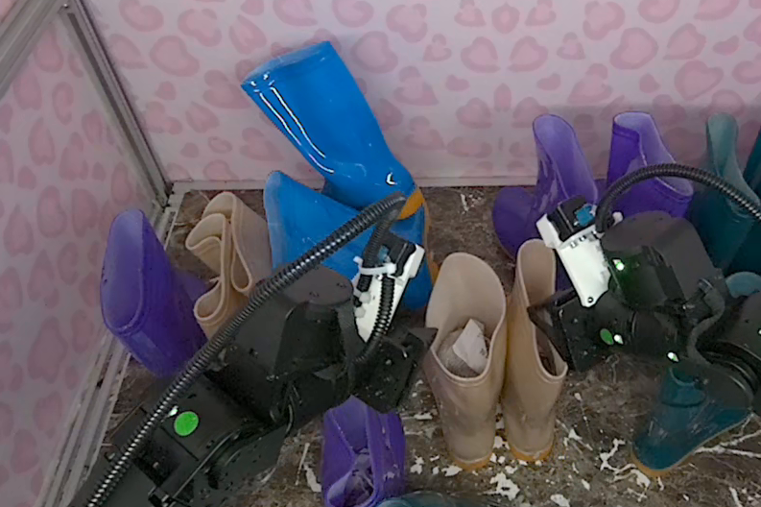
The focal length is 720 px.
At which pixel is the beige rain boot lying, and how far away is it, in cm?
(465, 330), 81.1 cm
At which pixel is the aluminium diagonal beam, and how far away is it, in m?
(14, 26), 0.866 m
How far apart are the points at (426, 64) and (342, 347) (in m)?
0.691
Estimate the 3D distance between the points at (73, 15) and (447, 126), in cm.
55.9
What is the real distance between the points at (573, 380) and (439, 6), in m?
0.561
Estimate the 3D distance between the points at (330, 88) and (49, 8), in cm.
36.5
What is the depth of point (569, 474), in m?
0.907
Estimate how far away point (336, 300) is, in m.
0.487
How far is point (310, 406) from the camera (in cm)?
51.8
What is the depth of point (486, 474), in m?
0.907
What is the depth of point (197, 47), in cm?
106.2
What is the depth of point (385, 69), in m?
1.104
